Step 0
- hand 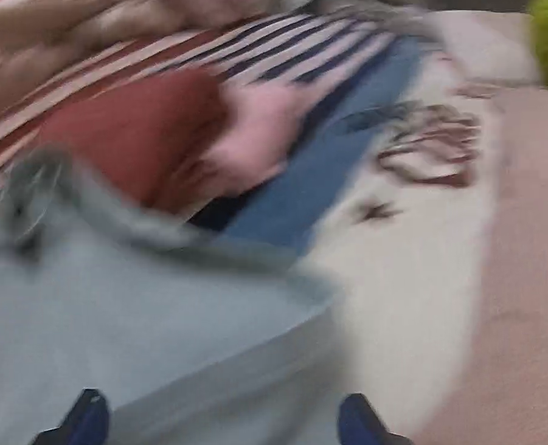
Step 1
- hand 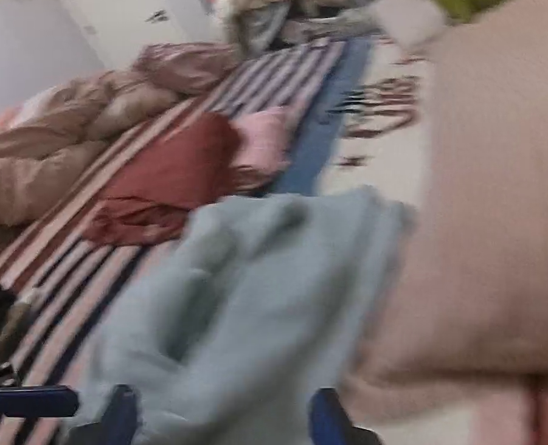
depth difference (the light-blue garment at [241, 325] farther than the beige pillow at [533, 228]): 7.7 centimetres
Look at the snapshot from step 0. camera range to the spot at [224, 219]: 29.2 centimetres
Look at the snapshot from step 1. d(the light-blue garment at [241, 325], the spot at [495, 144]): 20.0 centimetres
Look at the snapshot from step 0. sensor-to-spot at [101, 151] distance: 29.7 centimetres
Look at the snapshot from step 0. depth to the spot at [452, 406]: 14.5 centimetres
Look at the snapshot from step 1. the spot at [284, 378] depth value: 20.4 centimetres
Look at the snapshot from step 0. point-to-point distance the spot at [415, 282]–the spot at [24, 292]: 26.1 centimetres
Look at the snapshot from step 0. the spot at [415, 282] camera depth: 23.6 centimetres
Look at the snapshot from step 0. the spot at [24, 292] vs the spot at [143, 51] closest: the spot at [24, 292]
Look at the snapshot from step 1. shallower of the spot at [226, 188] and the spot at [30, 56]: the spot at [226, 188]
